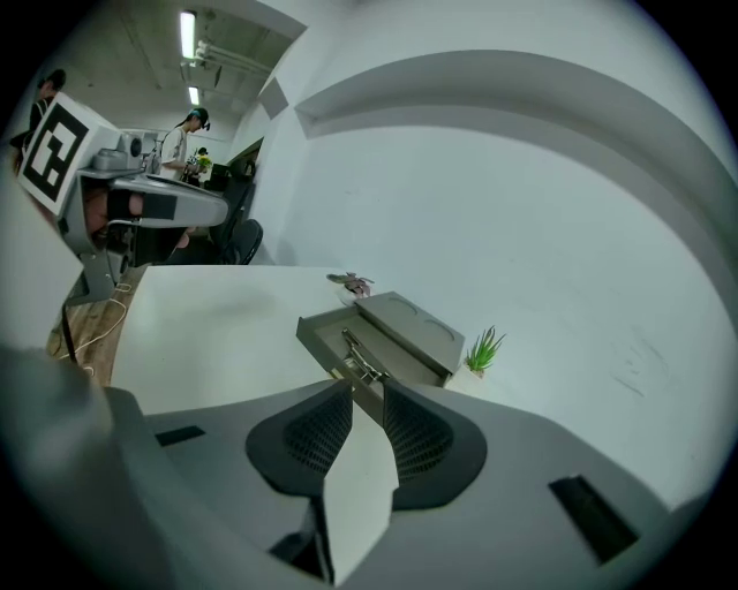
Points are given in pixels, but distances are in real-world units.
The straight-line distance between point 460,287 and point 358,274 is 35.8 cm.
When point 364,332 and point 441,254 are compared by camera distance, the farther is point 441,254.
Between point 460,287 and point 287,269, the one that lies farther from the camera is point 287,269.
